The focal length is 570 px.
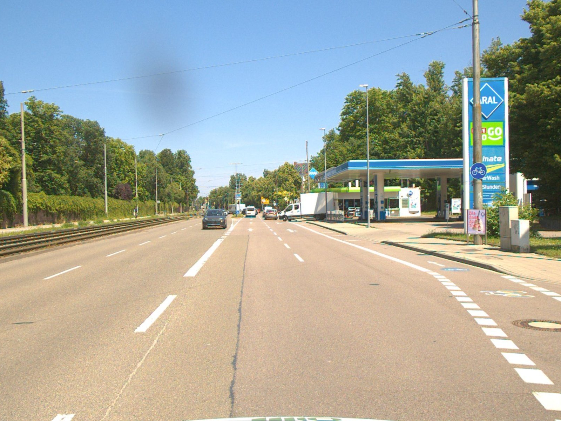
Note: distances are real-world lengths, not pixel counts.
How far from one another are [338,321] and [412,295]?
2.77 m

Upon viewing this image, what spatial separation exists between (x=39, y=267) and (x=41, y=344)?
985 cm

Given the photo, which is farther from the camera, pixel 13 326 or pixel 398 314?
pixel 398 314

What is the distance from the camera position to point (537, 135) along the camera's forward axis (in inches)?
1437

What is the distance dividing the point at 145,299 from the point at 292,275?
438 centimetres

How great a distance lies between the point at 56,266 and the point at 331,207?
57.8 m

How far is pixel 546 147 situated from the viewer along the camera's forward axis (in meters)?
36.1

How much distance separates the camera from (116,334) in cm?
664

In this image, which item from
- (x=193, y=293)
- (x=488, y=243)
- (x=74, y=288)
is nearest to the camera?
(x=193, y=293)

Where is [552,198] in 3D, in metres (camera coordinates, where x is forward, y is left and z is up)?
(40.84, -19.36, 0.84)

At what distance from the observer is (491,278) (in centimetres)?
1280

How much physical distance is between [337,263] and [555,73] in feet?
87.1

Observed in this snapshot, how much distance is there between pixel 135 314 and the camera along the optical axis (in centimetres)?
786

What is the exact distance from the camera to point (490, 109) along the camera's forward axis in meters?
25.6

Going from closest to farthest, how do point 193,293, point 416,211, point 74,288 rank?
point 193,293 → point 74,288 → point 416,211

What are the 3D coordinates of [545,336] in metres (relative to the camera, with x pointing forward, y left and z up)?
(6.98, -3.22, -1.46)

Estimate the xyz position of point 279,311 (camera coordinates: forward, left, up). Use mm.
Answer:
(8257, 21, -1399)

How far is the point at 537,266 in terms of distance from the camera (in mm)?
14688

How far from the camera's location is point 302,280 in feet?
39.7

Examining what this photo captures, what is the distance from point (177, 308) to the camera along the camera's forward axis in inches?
340

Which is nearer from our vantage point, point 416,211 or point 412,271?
point 412,271

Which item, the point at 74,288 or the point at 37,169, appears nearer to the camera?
the point at 74,288

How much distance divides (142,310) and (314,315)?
2.57m
